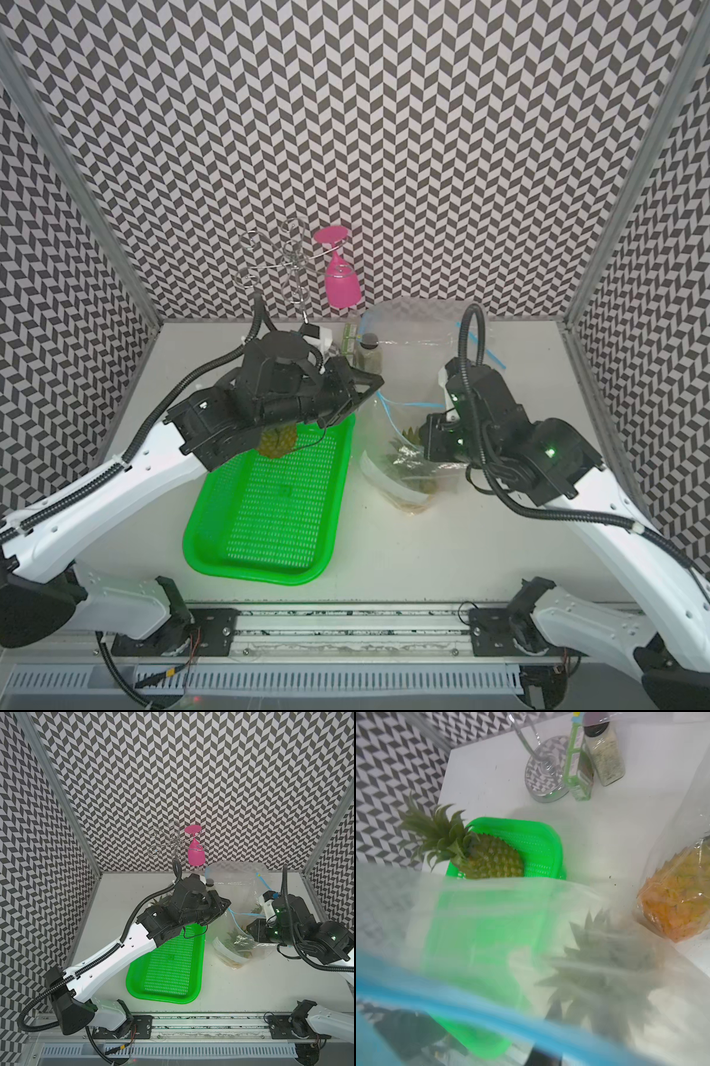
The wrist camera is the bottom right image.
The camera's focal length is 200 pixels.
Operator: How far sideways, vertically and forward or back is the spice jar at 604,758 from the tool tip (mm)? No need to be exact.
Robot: Roughly 67 mm to the right, 135 mm up and 358 mm forward.
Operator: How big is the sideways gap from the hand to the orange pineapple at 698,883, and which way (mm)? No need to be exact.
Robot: 147 mm to the right, roughly.
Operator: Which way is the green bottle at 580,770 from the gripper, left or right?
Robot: right
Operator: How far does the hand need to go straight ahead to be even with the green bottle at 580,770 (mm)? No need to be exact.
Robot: About 363 mm.
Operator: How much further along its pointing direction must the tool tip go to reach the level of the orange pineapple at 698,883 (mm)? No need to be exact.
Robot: About 146 mm, forward only.
